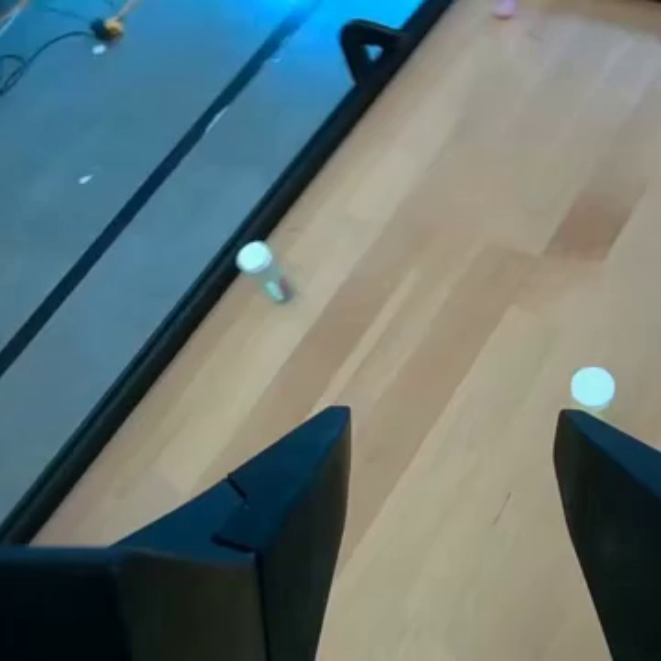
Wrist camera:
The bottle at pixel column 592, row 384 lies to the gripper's right.
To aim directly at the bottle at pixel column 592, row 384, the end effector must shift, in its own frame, down.
